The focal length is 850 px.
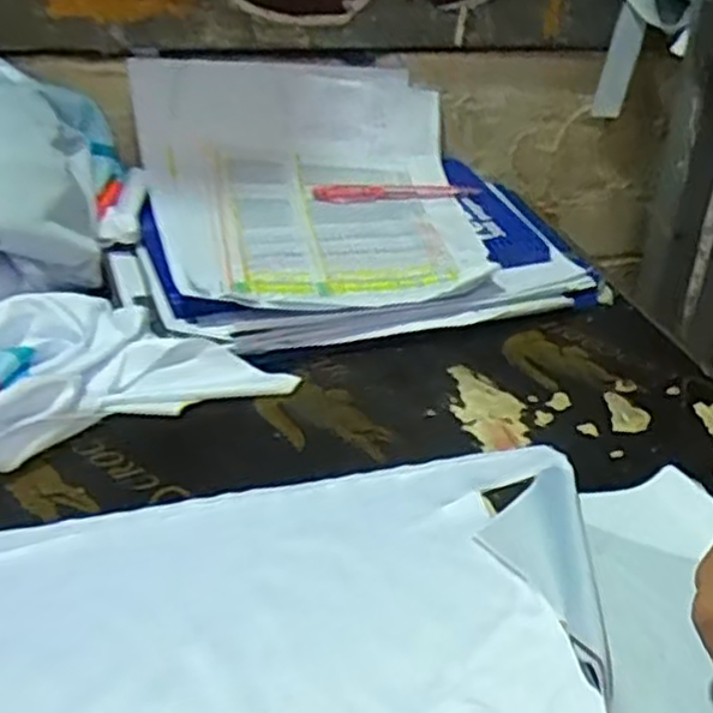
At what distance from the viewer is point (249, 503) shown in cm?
46.0

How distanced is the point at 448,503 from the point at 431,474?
0.027m

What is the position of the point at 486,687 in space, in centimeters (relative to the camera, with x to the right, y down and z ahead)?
(5.6, 14.4, 35.0)

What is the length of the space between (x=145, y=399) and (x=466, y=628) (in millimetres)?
252

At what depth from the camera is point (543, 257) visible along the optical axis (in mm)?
677

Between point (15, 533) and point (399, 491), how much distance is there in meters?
0.188

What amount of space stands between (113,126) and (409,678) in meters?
0.501

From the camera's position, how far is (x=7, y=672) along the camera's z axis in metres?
0.379

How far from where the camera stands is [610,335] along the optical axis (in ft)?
1.991

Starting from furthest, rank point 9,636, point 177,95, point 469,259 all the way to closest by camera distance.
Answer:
point 177,95 → point 469,259 → point 9,636

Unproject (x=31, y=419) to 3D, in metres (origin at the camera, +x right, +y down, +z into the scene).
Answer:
(-0.167, 0.038, 0.498)

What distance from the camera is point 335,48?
2.375ft

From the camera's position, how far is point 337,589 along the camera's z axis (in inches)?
16.04

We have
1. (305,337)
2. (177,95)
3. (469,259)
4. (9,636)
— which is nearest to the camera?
(9,636)

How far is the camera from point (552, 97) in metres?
0.803

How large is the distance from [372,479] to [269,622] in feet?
0.363

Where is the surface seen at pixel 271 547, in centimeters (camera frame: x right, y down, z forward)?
(-4.0, 9.8, 43.3)

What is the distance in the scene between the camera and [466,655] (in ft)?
1.200

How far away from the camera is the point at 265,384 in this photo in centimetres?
55.3

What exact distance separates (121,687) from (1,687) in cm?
4.7

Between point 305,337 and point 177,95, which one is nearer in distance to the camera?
point 305,337

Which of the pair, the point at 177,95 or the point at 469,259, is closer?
the point at 469,259
